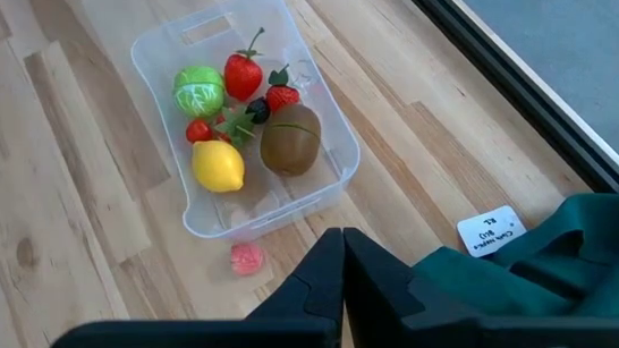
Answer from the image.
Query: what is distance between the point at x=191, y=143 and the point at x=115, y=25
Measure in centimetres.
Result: 19.3 cm.
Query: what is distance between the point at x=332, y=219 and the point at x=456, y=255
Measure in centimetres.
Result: 11.5 cm.
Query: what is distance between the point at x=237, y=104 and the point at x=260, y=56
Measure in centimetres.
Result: 7.1 cm.
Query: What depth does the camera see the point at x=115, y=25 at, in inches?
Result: 17.4 in.
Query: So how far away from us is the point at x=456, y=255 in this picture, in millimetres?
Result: 302 mm.
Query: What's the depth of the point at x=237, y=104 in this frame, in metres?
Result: 0.385 m.
